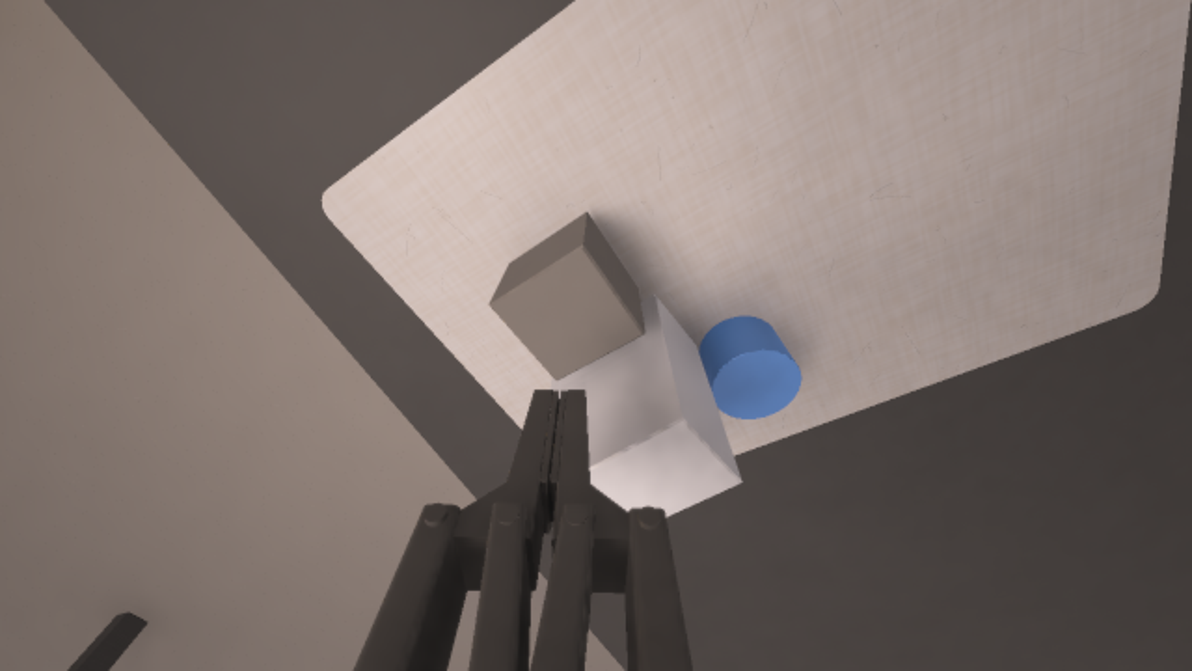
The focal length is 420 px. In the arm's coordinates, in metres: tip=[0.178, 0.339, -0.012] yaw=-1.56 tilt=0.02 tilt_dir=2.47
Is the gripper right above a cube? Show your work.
Cube: at (570, 299)
Spot straight below the gripper: (571, 332)
Offset right in the image ≈ 0.000 m
Offset up in the image ≈ 0.016 m
Image right, in the arm's axes = (cos(yaw), sin(yaw)) = (cos(-1.56), sin(-1.56)) = (0.011, -1.000)
Image up, in the arm's axes = (-sin(yaw), cos(yaw)) = (1.000, 0.011)
Move = offset right * image right + offset up * image up = 0.000 * (0.011, -1.000) + 0.016 * (1.000, 0.011) = (0.016, 0.000) m
Target = tip + move = (0.178, 0.339) + (0.016, 0.000) = (0.194, 0.339) m
Distance to move = sqrt(0.016^2 + 0.000^2) = 0.016 m
Lined up (within 0.02 m)? 0.016 < 0.02, so yes
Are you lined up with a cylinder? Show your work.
Cylinder: at (749, 368)
Spot straight below the gripper: (571, 332)
Offset right in the image ≈ 0.083 m
Offset up in the image ≈ -0.025 m
Image right, in the arm's axes = (cos(yaw), sin(yaw)) = (cos(-1.56), sin(-1.56)) = (0.011, -1.000)
Image up, in the arm's axes = (-sin(yaw), cos(yaw)) = (1.000, 0.011)
Move = offset right * image right + offset up * image up = 0.083 * (0.011, -1.000) + (-0.025) * (1.000, 0.011) = (-0.024, -0.083) m
Target = tip + move = (0.178, 0.339) + (-0.024, -0.083) = (0.154, 0.256) m
Distance to move = sqrt((-0.024)^2 + (-0.083)^2) = 0.086 m
Lined up (within 0.02 m)? 0.086 >= 0.02, so no
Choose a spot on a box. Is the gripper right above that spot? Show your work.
Box: at (654, 420)
Spot straight below the gripper: (571, 332)
Offset right in the image ≈ 0.032 m
Offset up in the image ≈ -0.009 m
Image right, in the arm's axes = (cos(yaw), sin(yaw)) = (cos(-1.56), sin(-1.56)) = (0.011, -1.000)
Image up, in the arm's axes = (-sin(yaw), cos(yaw)) = (1.000, 0.011)
Move = offset right * image right + offset up * image up = 0.032 * (0.011, -1.000) + (-0.009) * (1.000, 0.011) = (-0.009, -0.032) m
Target = tip + move = (0.178, 0.339) + (-0.009, -0.032) = (0.169, 0.307) m
Distance to move = sqrt((-0.009)^2 + (-0.032)^2) = 0.033 m
Lined up (within 0.02 m)? 0.033 >= 0.02, so no
